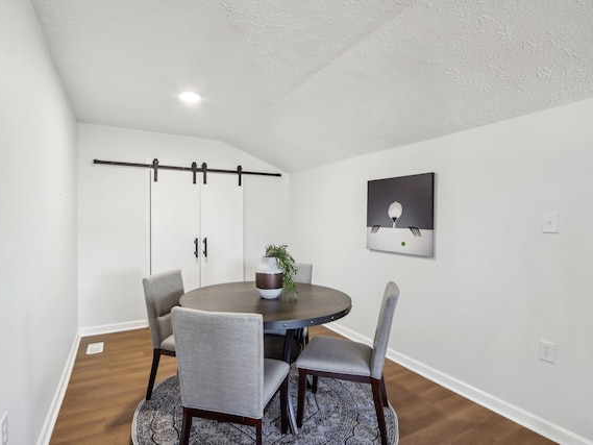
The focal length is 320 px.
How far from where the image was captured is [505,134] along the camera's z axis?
2.21 m

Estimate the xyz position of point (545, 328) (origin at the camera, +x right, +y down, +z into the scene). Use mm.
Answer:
(1518, 649, 2032)

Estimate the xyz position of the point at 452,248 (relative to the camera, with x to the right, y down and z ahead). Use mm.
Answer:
(1209, 202, 2552)

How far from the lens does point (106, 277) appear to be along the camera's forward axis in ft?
11.9

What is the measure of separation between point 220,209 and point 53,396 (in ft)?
8.58

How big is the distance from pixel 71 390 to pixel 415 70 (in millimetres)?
3263

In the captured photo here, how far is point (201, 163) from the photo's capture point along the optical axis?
4127 millimetres

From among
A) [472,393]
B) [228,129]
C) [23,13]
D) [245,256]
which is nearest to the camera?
[23,13]

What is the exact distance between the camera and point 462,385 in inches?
96.5

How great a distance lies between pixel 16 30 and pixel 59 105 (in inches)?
45.7

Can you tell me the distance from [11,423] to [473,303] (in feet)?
8.89

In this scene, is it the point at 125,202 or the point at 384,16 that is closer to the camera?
the point at 384,16

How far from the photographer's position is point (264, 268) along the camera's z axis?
2.17 metres

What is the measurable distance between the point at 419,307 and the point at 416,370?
21.0 inches

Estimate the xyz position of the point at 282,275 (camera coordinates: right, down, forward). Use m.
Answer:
(-0.10, 0.36, 2.21)

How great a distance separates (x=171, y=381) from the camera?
97.4 inches

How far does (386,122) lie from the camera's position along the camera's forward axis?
105 inches

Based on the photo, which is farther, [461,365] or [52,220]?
[461,365]

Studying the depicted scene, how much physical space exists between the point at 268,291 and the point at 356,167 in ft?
6.18

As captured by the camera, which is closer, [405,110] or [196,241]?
[405,110]

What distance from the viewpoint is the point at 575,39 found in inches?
60.1

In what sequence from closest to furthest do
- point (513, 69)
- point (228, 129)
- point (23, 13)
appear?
1. point (23, 13)
2. point (513, 69)
3. point (228, 129)

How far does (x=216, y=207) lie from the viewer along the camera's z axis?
4212mm
